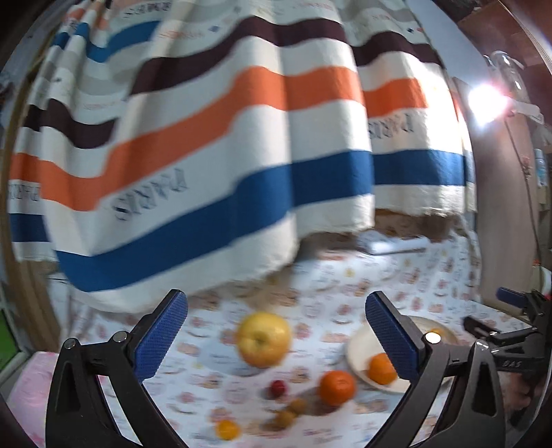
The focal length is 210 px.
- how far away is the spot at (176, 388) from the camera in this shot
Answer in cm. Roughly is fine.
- around 22 centimetres
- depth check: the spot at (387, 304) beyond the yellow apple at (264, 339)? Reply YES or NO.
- NO
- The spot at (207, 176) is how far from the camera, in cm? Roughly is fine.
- around 27 centimetres
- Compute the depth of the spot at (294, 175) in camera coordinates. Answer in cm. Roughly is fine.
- around 29 centimetres
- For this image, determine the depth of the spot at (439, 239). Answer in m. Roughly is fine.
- around 0.38 metres
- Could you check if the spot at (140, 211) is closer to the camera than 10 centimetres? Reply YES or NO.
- NO
